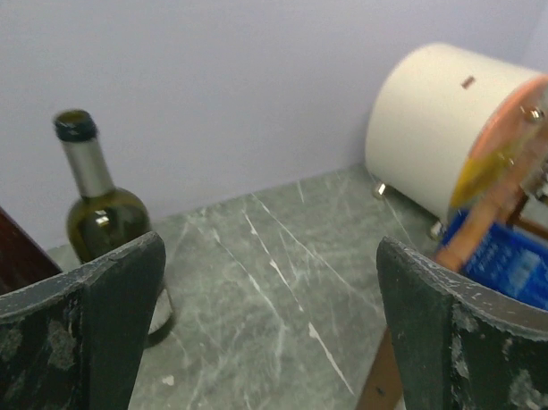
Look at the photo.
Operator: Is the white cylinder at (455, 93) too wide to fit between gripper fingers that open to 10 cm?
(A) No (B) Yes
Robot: B
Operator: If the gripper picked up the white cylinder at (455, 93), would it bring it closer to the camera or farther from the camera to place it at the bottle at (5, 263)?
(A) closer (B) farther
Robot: A
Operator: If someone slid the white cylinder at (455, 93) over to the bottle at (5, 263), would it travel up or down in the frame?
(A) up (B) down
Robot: B
